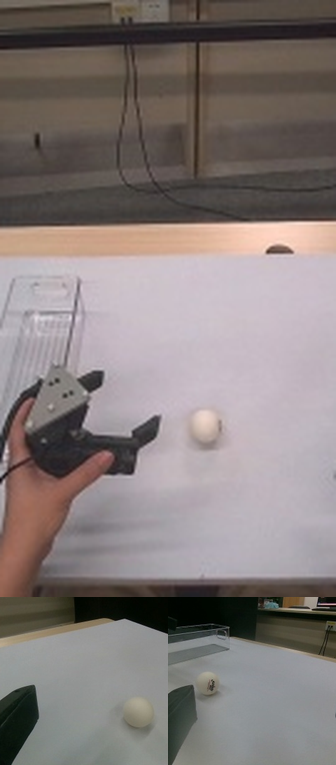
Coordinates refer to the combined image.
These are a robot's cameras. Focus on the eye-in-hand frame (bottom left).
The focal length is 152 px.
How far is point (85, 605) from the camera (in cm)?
132.6
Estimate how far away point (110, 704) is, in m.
0.232
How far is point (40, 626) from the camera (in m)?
1.538
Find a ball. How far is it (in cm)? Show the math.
Position in the image: (138, 712)
Edge pixels: (122, 712), (154, 712)
Size in the image = 154 − 122 = 32 px
Real size ≈ 3.9 cm
Depth = focal length × real size ÷ size in the image = 152 × 3.9 ÷ 32 = 18.5 cm
